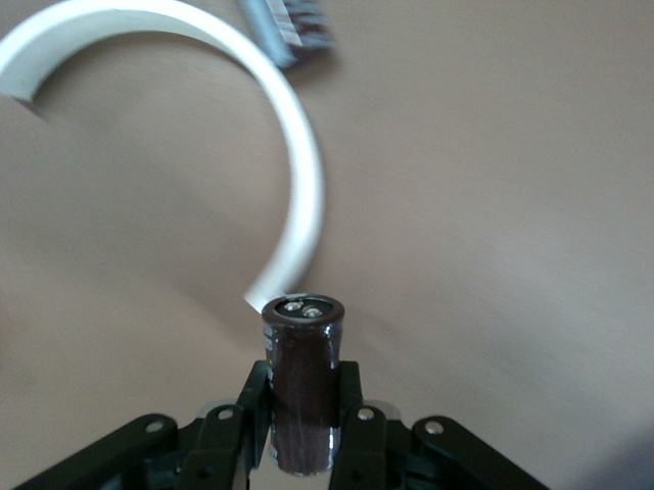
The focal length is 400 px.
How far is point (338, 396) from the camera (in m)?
0.142
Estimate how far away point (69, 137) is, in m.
0.197
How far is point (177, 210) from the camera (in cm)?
20.3
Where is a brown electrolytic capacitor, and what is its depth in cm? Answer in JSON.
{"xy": [302, 324], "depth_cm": 12.9}
